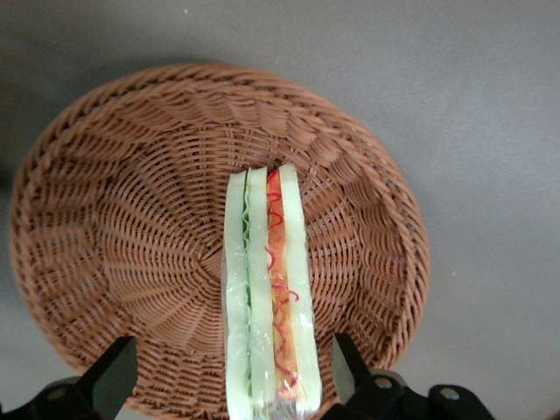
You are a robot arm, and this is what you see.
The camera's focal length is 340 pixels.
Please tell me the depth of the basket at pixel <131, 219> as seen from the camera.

10.4 inches

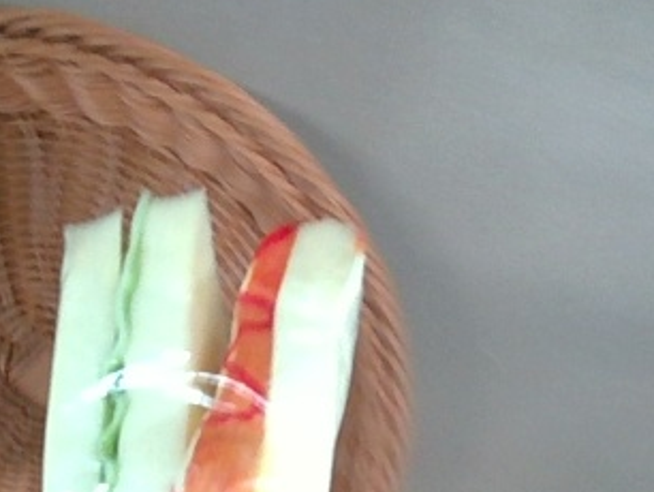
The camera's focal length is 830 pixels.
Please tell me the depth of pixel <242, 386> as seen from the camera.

5.1 inches

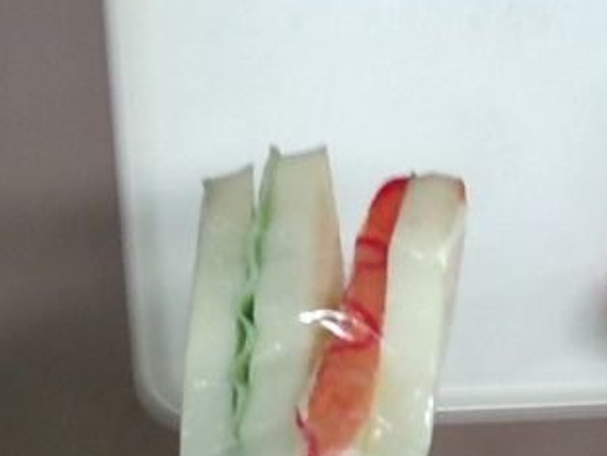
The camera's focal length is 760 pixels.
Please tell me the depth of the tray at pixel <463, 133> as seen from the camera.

16.1 inches

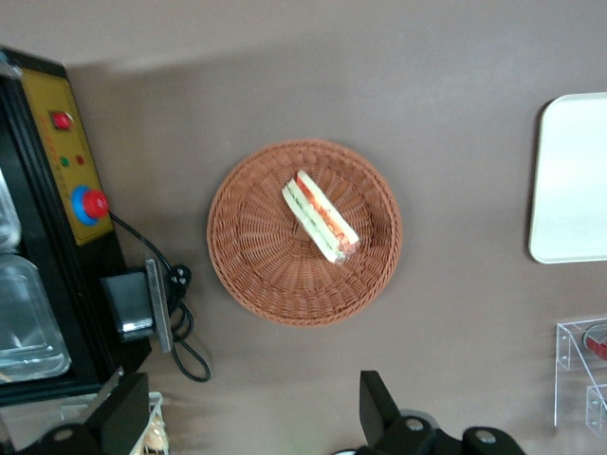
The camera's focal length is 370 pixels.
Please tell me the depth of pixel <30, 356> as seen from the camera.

21.3 inches

